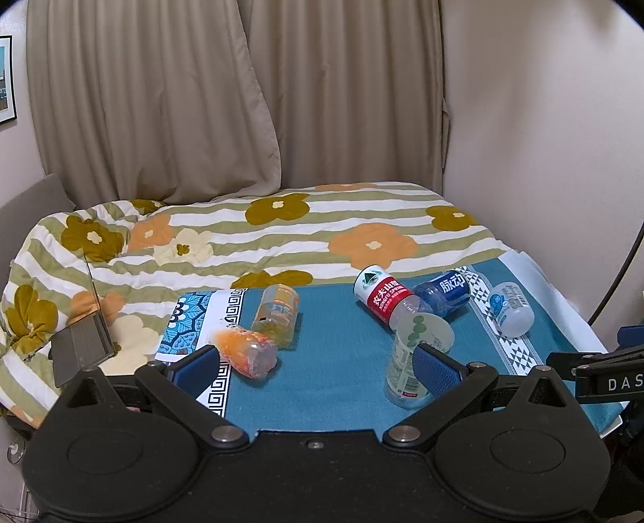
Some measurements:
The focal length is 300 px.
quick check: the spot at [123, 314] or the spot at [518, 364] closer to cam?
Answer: spot at [518, 364]
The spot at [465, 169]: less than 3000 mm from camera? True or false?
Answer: true
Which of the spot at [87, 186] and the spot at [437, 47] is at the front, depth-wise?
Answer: spot at [437, 47]
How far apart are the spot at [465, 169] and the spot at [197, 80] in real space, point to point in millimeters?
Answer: 1334
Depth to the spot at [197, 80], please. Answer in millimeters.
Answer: 1077
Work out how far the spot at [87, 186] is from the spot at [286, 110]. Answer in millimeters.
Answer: 1156
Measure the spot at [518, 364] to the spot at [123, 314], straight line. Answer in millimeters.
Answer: 980
